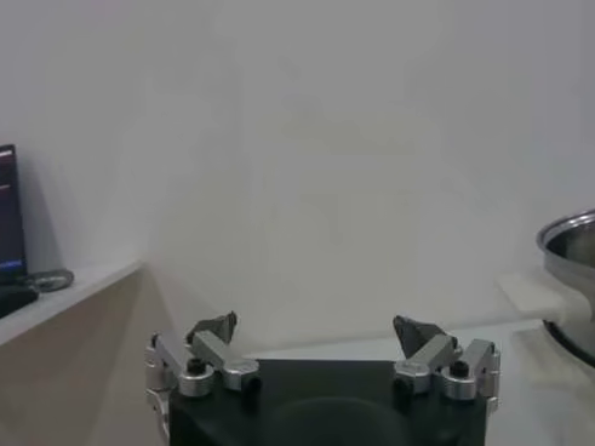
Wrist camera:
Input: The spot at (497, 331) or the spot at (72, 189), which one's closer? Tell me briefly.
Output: Pretty sure it's the spot at (497, 331).
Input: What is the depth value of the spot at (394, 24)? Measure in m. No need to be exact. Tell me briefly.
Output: I'd say 0.62m.
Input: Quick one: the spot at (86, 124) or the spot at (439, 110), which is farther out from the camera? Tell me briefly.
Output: The spot at (86, 124) is deeper.
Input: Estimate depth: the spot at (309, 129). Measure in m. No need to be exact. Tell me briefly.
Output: 0.66m.
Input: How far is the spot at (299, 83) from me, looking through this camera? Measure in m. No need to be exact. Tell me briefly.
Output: Its depth is about 0.66m.
